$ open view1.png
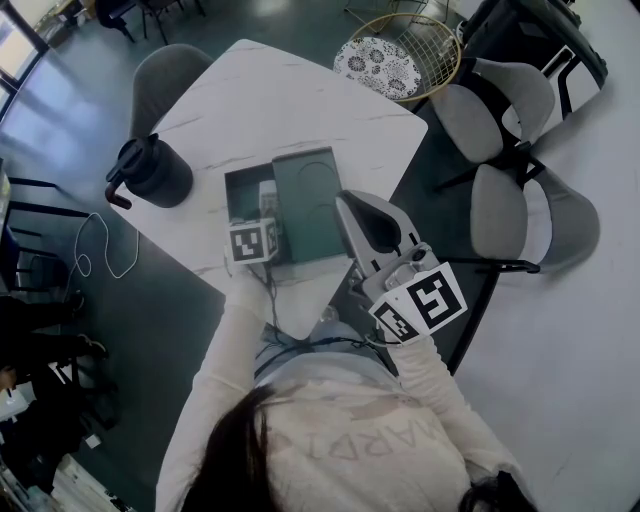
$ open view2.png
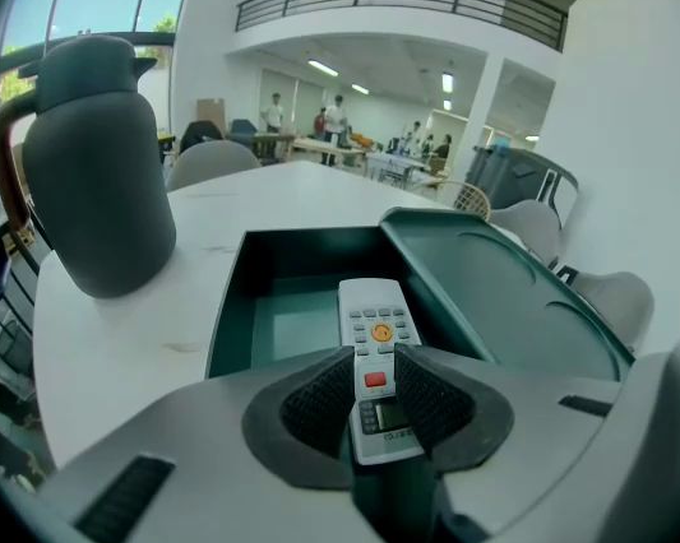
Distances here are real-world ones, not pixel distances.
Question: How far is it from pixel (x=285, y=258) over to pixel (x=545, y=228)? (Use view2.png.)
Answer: 1.315 m

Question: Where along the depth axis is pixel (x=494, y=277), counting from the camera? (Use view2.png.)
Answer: 0.126 m

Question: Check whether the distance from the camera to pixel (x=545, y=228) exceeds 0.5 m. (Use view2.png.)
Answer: Yes

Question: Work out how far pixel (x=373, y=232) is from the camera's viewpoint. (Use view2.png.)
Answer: 0.181 m

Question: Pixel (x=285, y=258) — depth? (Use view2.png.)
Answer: 0.181 m

